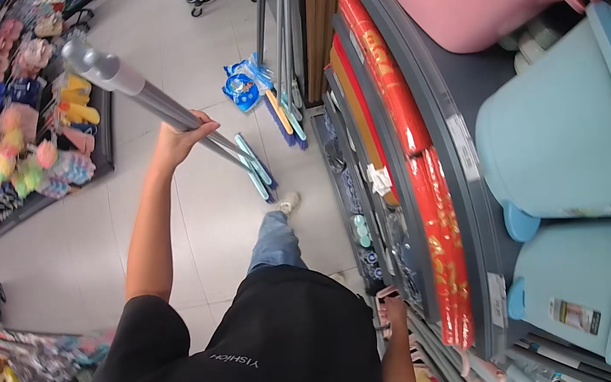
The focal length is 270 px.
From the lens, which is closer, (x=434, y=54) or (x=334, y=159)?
(x=434, y=54)

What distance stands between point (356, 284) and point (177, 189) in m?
1.227

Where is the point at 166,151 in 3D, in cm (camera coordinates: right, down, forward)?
(-22.8, -6.6, 38.9)

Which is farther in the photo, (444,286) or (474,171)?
(444,286)

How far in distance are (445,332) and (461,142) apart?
456 millimetres

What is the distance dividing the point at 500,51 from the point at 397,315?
70.1 centimetres

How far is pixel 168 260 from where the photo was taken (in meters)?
0.408

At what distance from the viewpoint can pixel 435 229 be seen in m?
0.504

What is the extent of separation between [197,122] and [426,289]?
0.606m

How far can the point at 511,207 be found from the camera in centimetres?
31.9

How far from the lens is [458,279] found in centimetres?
45.8

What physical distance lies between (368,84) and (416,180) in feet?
0.875

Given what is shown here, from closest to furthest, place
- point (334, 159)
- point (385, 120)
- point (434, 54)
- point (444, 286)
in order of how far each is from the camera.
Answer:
point (434, 54) < point (444, 286) < point (385, 120) < point (334, 159)

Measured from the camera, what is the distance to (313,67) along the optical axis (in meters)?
1.111

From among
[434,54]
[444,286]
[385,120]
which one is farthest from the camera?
[385,120]

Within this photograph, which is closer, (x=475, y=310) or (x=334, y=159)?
(x=475, y=310)

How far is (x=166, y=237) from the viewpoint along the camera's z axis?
413 mm

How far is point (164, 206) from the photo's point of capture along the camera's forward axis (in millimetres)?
409

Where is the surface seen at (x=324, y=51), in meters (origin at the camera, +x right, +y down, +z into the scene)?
(0.080, -0.582, 0.992)

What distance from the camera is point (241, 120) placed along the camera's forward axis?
159.6 centimetres

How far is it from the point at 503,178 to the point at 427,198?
0.205 m

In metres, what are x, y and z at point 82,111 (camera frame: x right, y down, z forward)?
(-1.651, -0.606, 1.374)

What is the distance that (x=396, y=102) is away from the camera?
492 millimetres
